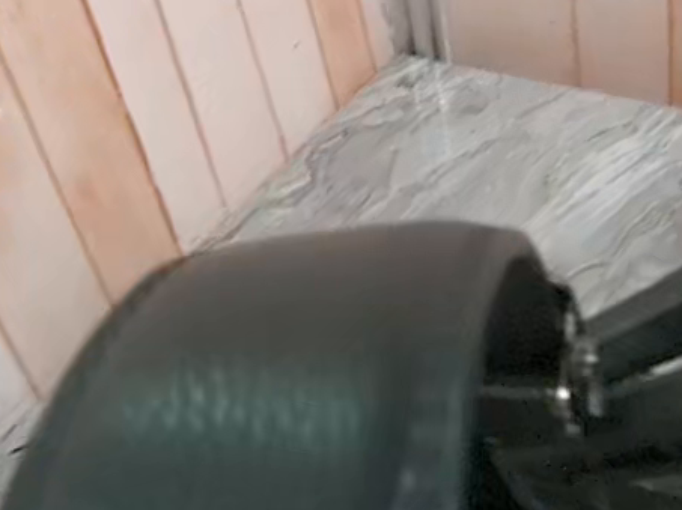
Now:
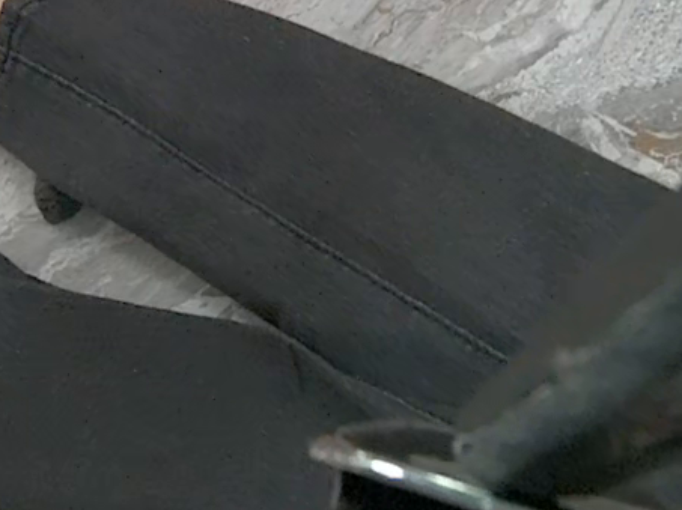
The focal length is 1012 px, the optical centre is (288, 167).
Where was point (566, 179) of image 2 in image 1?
hidden
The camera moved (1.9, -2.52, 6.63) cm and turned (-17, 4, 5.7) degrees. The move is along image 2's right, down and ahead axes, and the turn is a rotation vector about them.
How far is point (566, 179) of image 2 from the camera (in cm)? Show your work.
Match in image 1: hidden, so can't triangulate
Depth ≈ 42.6 cm
